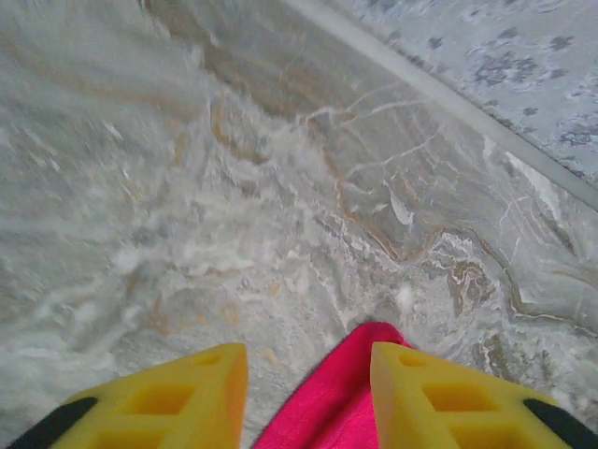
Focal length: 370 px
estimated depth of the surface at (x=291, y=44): 11 in.
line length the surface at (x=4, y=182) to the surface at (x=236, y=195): 5 in.
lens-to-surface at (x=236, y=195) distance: 10 in.
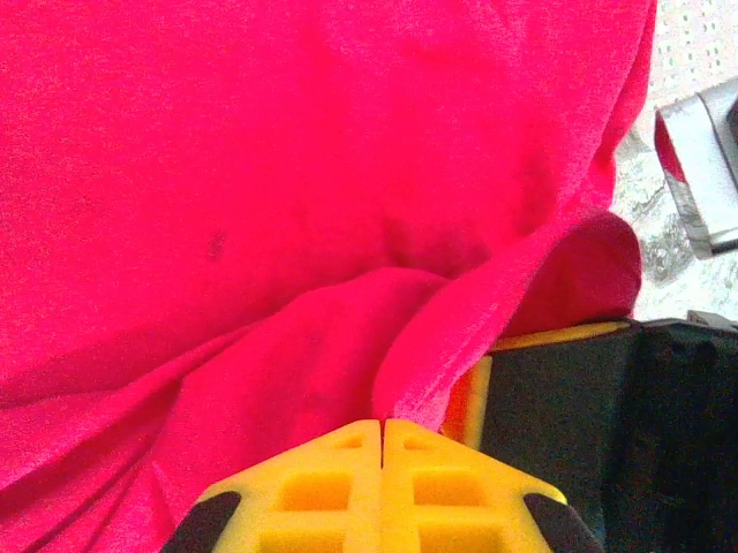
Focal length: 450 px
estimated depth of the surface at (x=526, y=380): 5 in.
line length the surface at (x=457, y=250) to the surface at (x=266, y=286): 4 in.
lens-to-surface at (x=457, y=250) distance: 8 in.
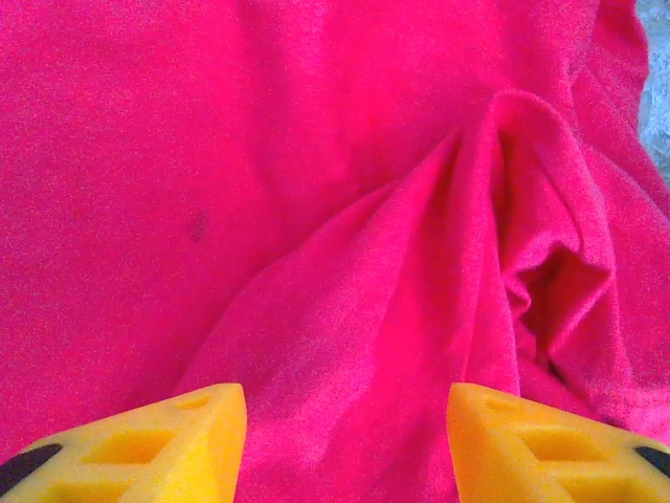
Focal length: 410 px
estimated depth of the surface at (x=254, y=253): 6 in.
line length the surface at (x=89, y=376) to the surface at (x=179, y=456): 4 in.
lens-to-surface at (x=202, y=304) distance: 6 in.
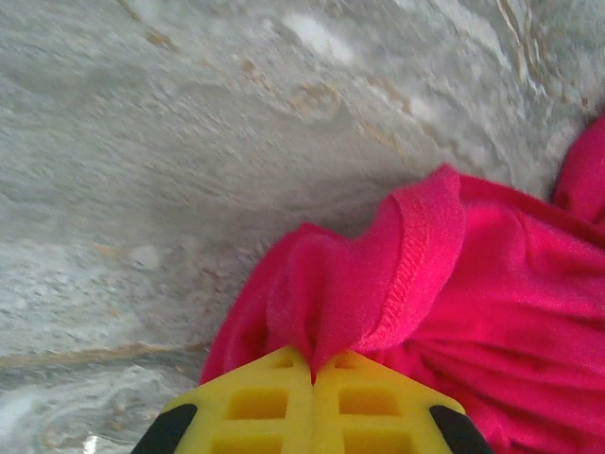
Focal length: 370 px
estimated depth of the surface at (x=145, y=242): 6 in.
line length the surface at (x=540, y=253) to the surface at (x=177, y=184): 6 in.
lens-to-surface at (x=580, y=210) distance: 7 in.
